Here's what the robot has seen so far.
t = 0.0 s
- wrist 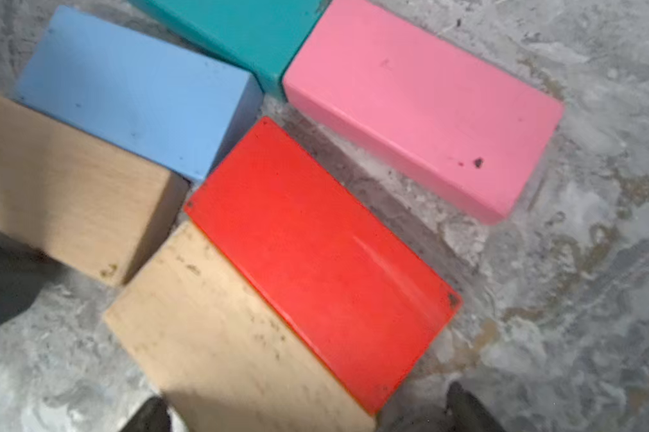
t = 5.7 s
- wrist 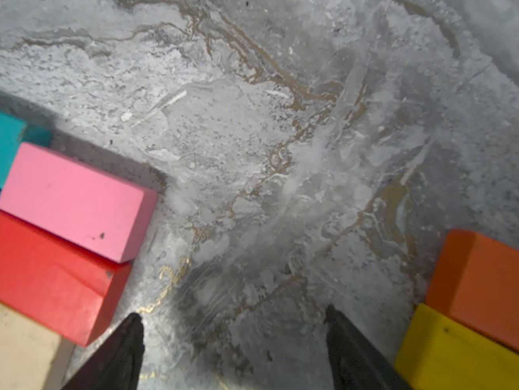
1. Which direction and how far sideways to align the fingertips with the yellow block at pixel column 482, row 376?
Right 8.2 cm
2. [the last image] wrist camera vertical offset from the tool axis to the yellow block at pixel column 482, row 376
Down 0.7 cm
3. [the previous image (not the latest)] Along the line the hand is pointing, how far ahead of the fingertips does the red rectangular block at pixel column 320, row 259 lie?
1.3 cm
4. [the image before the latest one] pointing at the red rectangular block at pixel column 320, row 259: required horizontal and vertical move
Right 0.1 cm and up 3.1 cm
